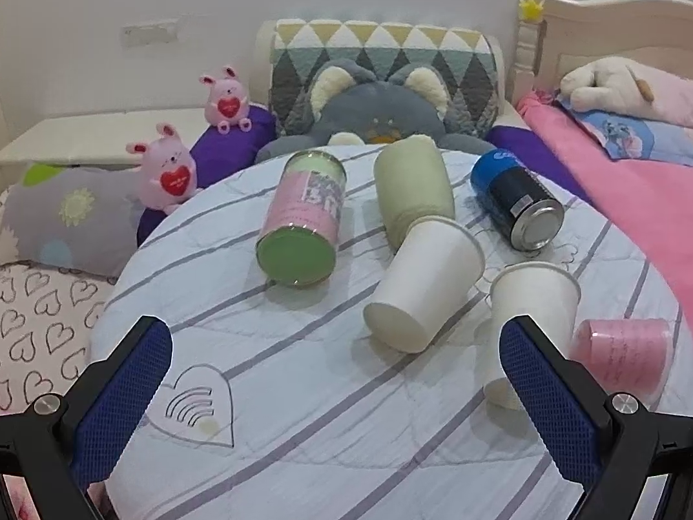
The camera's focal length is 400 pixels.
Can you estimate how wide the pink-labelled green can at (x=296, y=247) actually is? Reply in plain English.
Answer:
roughly 5.9 centimeters
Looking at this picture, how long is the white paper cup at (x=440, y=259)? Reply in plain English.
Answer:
Maybe 10.4 centimeters.
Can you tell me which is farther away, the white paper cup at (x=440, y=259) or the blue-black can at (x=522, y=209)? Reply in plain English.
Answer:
The blue-black can.
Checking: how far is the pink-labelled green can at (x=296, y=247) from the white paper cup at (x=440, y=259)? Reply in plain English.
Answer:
They're about 11.0 centimeters apart.
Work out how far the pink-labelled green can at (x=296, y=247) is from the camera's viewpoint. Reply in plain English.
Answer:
The depth is 30.9 centimeters.
